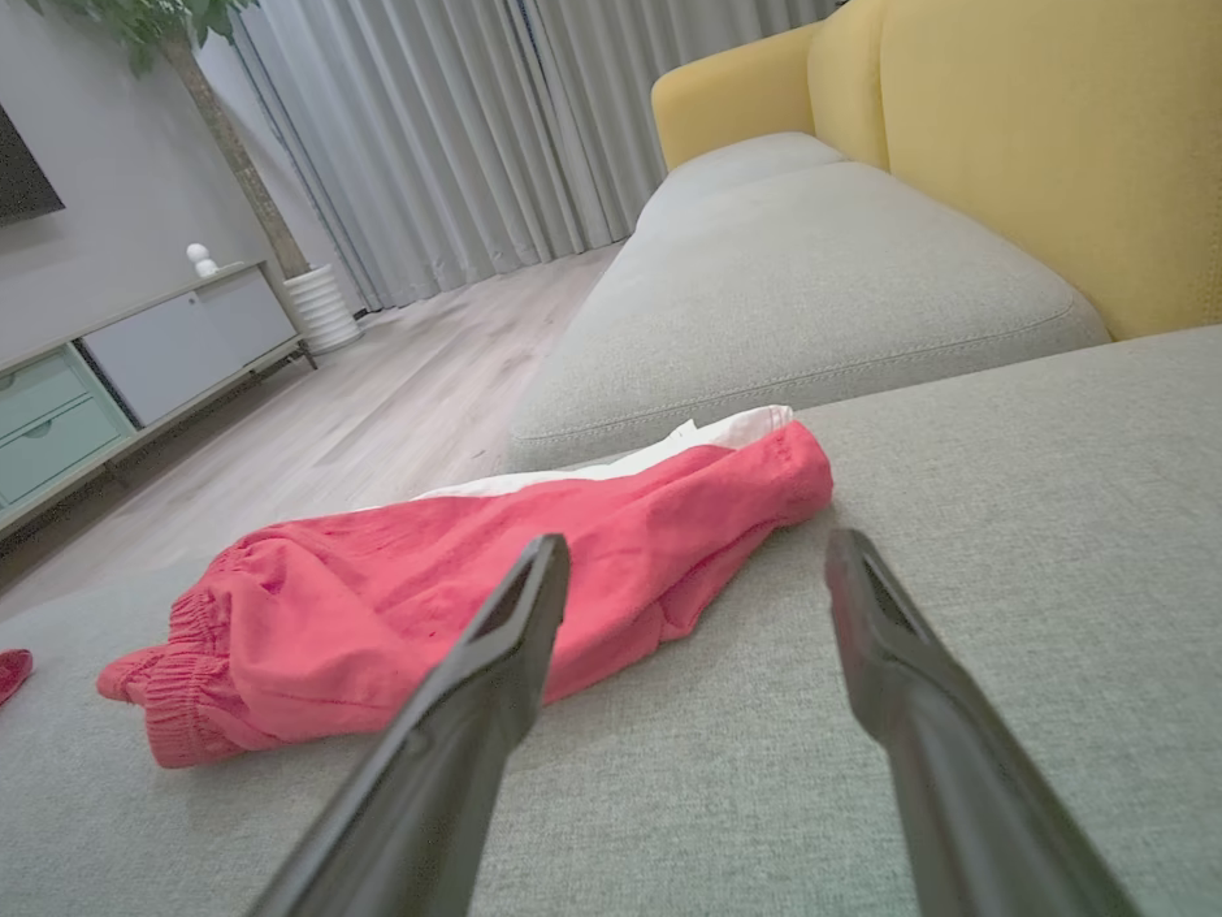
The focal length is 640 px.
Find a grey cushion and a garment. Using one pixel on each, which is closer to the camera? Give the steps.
Grey cushion: pixel (818, 290), depth ≈ 60.9 cm
Garment: pixel (315, 622), depth ≈ 24.1 cm
Depths: 24.1 < 60.9
Answer: garment
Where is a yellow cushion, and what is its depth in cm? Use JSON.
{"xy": [846, 53], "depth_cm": 149.9}
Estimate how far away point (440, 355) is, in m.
2.375
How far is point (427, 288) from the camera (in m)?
3.662
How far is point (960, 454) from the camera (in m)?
0.297
